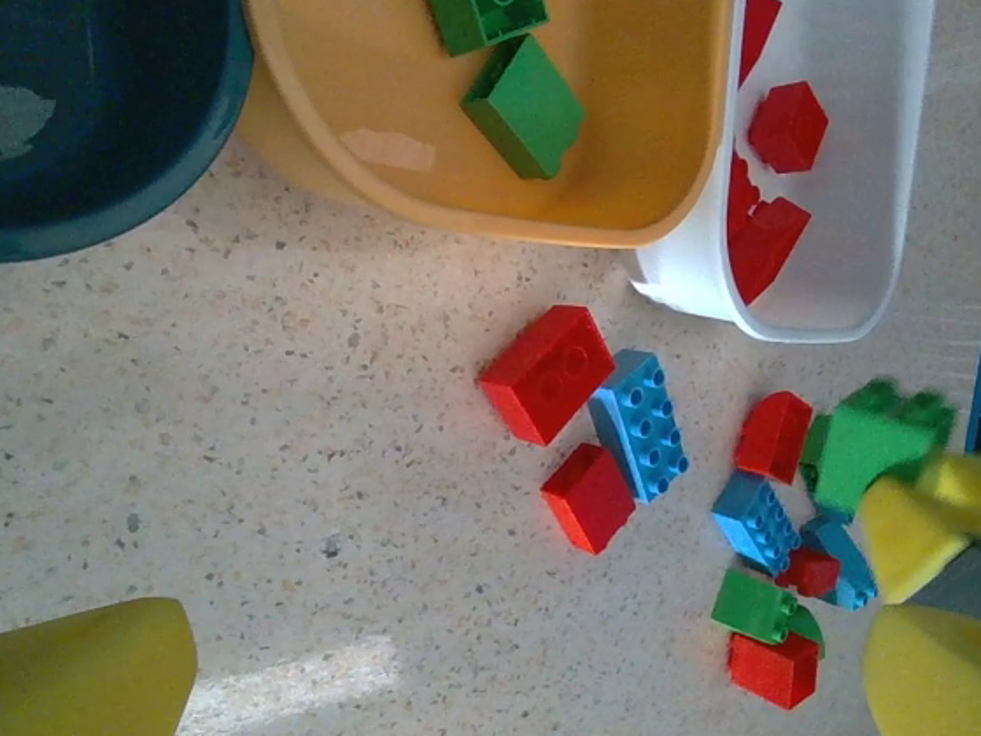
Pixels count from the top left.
Input: How far does the arm still need to advance before the fingertips are even with the dark teal container seen at (81, 125)? Roughly is fine. Reply in plain English.
Output: I'd say 109 mm.
Input: how much do we translate the arm in the plane at right angles to the fingers to target the dark teal container seen at (81, 125)
Roughly is fine. Reply in plain English.
Output: Roughly 111 mm left and 54 mm up.
